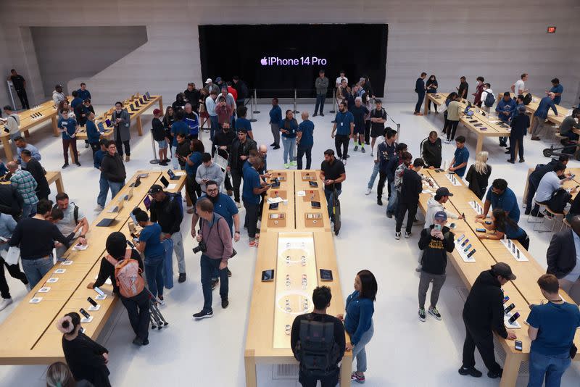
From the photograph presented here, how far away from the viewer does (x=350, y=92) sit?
44.9 feet

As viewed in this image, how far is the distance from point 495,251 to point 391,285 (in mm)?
1461

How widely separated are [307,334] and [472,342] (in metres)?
2.12

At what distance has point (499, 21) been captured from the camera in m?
16.4

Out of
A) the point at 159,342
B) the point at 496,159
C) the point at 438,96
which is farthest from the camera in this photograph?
the point at 438,96

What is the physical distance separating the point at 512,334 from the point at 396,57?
46.3ft

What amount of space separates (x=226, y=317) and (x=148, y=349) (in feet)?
3.36

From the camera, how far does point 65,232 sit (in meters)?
6.02

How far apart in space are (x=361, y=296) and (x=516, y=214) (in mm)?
3500

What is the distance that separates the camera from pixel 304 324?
3826mm

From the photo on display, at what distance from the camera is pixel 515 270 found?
5.59 m

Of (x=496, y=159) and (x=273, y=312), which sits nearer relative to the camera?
(x=273, y=312)

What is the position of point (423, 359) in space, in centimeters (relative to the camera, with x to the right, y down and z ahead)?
(152, 189, 524)

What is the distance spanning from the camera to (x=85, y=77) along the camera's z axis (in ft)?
58.4

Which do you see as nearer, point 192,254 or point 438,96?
point 192,254

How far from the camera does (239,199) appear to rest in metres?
8.95

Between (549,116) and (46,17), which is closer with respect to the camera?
(549,116)

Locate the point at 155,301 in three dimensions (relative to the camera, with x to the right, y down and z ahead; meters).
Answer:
(-1.64, 1.32, 5.62)

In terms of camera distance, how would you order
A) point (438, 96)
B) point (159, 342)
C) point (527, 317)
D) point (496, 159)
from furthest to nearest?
point (438, 96), point (496, 159), point (159, 342), point (527, 317)

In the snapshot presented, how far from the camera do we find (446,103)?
13.5 metres

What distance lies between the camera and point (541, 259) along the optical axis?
7199 mm

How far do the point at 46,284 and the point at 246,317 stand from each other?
240 cm

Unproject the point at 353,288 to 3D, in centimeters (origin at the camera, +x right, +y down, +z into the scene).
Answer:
(89, 133, 648)
